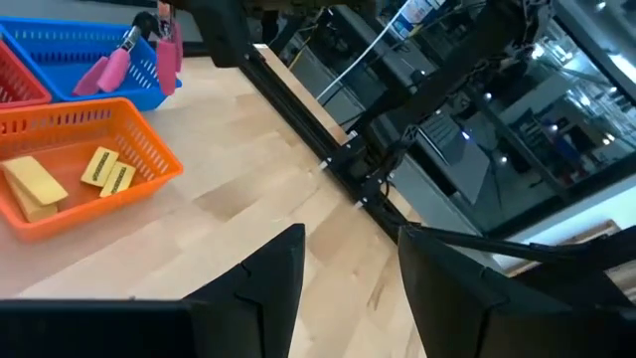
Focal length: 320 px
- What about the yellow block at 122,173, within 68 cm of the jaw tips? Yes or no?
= Yes.
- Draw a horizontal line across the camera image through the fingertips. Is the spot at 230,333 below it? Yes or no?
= Yes.
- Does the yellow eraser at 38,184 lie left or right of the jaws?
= left
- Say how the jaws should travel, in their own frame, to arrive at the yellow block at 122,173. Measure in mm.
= left 236, then down 59, then forward 246
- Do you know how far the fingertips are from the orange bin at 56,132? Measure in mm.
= 365
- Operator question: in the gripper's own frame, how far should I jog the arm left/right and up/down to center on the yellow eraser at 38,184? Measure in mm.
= left 270, then down 46
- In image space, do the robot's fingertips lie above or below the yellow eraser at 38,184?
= Below.
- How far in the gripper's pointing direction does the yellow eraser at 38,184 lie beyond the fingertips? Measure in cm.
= 17.6
